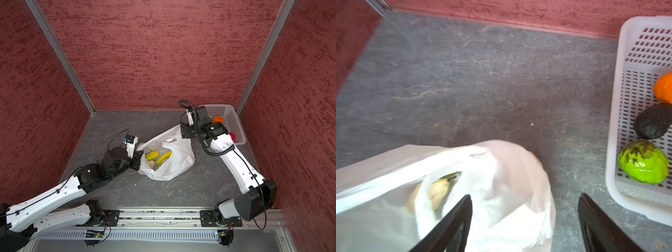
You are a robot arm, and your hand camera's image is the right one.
[request] Check which is nearer my gripper tips — the dark avocado at (654, 121) or the white perforated basket at (614, 152). Tell me briefly.
[reply] Looks like the white perforated basket.
[request] Please report the distance between the fingertips and the green apple at (642, 161). Measure in millimetres. Tell me briefly.
[reply] Something like 266mm.
